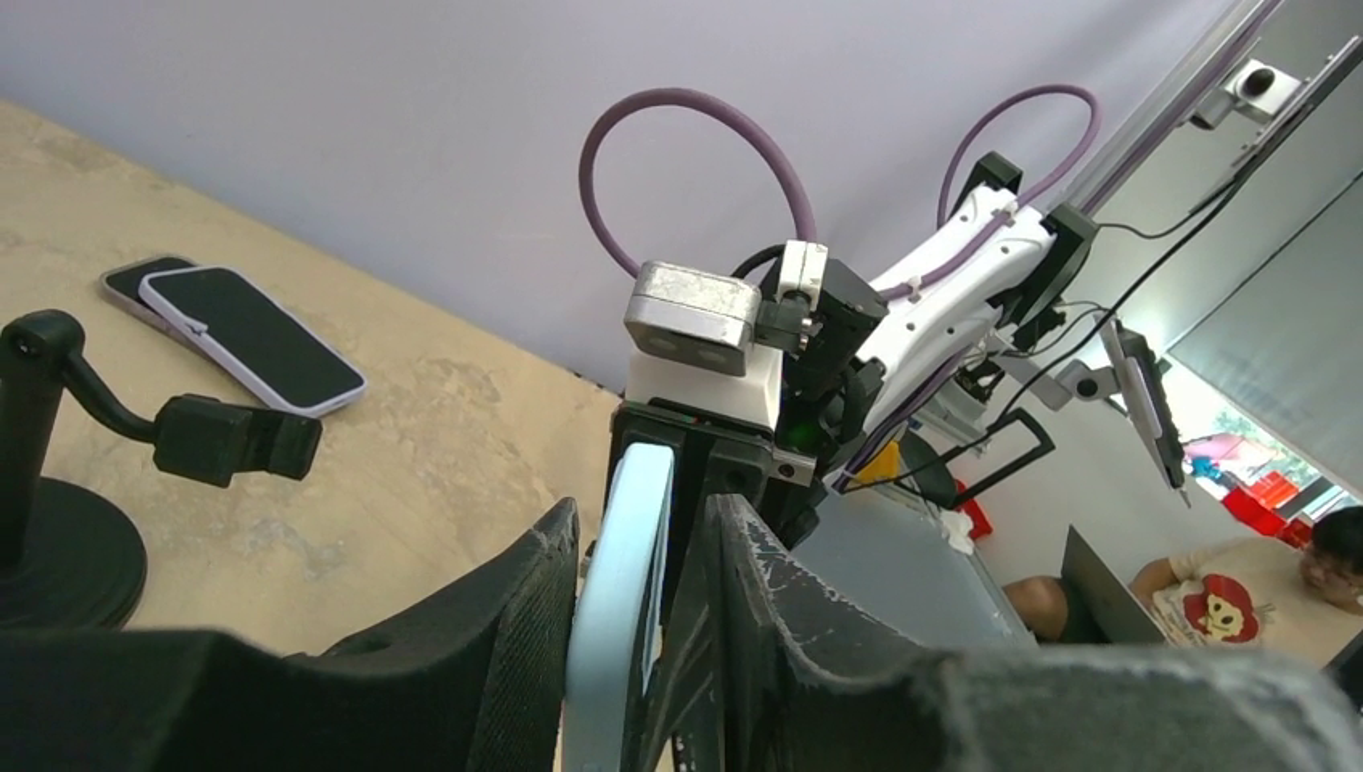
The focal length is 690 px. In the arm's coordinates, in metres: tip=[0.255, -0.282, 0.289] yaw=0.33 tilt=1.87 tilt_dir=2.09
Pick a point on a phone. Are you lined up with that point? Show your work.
Phone: pixel (621, 595)
Spot straight below the gripper: (649, 518)
Gap right in the image ≈ -0.004 m
Gap up in the image ≈ -0.024 m
Image right, in the arm's axes = (cos(yaw), sin(yaw)) = (cos(0.33), sin(0.33)) = (0.946, 0.324)
Image up, in the arm's axes = (-sin(yaw), cos(yaw)) = (-0.324, 0.946)
Move = gap right * image right + gap up * image up = -0.004 * (0.946, 0.324) + (-0.024) * (-0.324, 0.946) = (0.004, -0.024) m
Goal = tip + move = (0.255, -0.282) + (0.004, -0.024) = (0.259, -0.306) m
Length of the move = sqrt(0.004^2 + (-0.024)^2) = 0.024 m
Lined up (within 0.02 m)? 0.024 >= 0.02, so no
